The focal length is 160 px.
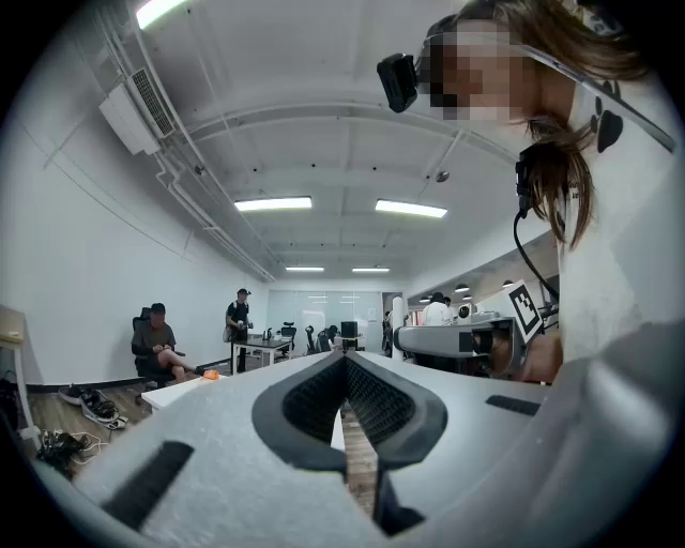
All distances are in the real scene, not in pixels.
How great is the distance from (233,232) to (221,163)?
1773mm

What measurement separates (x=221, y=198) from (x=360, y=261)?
4.794 meters

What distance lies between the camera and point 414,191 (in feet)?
9.393

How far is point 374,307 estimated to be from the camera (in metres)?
5.673

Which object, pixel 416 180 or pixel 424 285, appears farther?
pixel 424 285

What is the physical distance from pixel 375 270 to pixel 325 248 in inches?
69.30

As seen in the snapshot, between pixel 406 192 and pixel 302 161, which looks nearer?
pixel 302 161

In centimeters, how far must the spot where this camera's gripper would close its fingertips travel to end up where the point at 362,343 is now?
567.3

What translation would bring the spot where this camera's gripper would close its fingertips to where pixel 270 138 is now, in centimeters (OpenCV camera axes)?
(-106.2, -201.1, 171.5)

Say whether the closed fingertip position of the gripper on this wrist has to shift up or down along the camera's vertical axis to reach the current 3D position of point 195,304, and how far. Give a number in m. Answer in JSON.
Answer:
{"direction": "down", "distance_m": 0.560}

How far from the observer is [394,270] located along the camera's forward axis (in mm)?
6135

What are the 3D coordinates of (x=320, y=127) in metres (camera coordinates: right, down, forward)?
(-0.305, -1.988, 1.755)

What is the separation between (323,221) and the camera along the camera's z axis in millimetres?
3975

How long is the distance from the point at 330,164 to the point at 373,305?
464.4 centimetres

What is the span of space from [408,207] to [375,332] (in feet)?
14.460

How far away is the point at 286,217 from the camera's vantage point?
3789 mm

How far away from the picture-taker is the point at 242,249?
3.333m

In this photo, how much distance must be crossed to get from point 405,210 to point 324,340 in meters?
2.202

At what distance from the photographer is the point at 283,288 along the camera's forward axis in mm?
5735

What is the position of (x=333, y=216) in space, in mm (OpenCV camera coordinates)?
(-233, -1383, 3824)

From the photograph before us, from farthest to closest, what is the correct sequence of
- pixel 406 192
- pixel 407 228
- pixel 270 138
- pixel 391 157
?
pixel 407 228 > pixel 406 192 > pixel 391 157 > pixel 270 138

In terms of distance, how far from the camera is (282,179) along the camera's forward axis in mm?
2594

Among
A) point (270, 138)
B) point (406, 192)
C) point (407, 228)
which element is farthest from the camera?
point (407, 228)

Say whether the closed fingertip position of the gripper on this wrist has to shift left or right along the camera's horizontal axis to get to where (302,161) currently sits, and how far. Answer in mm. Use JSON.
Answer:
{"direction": "left", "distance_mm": 668}

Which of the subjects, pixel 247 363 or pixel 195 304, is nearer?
pixel 195 304

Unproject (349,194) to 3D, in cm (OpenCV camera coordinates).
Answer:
(13.2, -160.3, 308.1)

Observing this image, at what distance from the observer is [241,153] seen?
196.7cm
